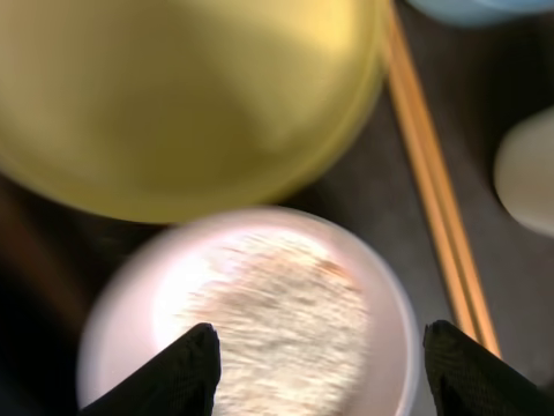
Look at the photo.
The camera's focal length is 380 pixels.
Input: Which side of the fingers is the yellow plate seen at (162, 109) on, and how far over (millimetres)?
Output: 71 mm left
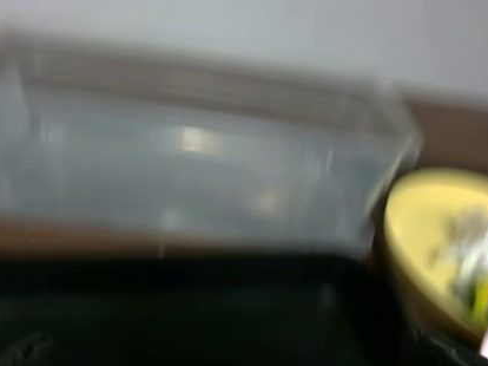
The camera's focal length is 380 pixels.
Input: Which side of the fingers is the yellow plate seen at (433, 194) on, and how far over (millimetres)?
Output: 199 mm right
